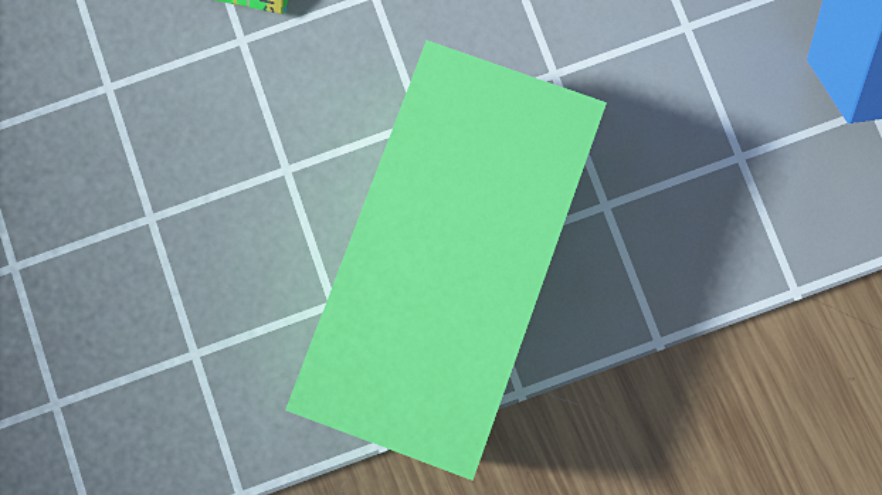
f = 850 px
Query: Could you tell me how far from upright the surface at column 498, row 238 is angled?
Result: 90°
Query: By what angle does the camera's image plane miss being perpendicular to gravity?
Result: 7°
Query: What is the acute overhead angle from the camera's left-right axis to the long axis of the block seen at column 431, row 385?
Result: 70°
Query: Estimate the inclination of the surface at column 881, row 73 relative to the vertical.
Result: 35°
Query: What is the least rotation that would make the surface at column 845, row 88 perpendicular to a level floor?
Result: 0°
